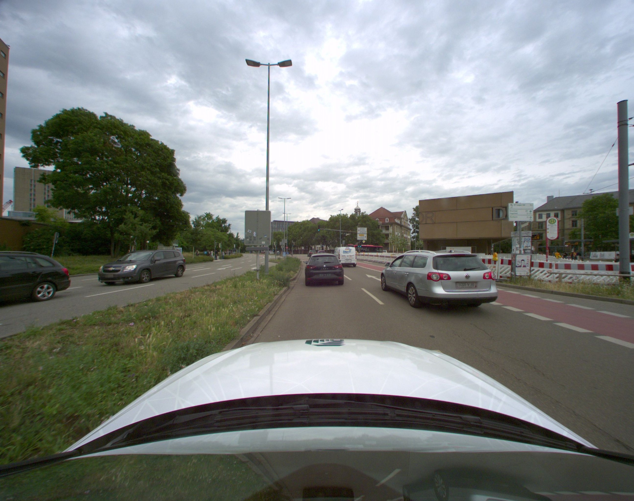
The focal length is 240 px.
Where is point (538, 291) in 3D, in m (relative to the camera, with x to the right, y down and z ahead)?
(7.63, 1.46, 8.32)

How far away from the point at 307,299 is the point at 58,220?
73.3m

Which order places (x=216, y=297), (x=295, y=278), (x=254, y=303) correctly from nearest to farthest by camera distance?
(x=254, y=303), (x=216, y=297), (x=295, y=278)

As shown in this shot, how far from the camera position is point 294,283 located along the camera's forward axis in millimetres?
11322

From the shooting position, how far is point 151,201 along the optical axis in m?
32.3

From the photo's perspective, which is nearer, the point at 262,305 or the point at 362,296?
the point at 262,305

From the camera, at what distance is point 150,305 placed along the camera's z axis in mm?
4866

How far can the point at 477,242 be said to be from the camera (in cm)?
2902

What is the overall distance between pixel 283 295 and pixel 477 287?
5540 millimetres

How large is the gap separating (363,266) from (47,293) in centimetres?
2057

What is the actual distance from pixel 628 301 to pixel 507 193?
2212 cm

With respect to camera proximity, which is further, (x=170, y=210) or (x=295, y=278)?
(x=170, y=210)

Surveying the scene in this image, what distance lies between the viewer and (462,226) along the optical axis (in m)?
26.4

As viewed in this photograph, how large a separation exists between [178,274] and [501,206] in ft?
97.4

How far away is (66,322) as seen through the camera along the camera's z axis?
434 cm

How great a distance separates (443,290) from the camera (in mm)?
5078

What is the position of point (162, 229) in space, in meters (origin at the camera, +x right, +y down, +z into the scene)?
(-22.93, -2.77, 34.28)

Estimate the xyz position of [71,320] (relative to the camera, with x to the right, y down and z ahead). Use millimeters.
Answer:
(-4677, 1328, 4445)

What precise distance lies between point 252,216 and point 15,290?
24.2ft

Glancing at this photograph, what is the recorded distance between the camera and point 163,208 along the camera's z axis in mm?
32487

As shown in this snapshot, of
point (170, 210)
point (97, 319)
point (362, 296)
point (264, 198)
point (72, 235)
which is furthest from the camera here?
point (72, 235)

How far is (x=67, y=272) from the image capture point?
25.7 feet

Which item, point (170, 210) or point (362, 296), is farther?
point (170, 210)
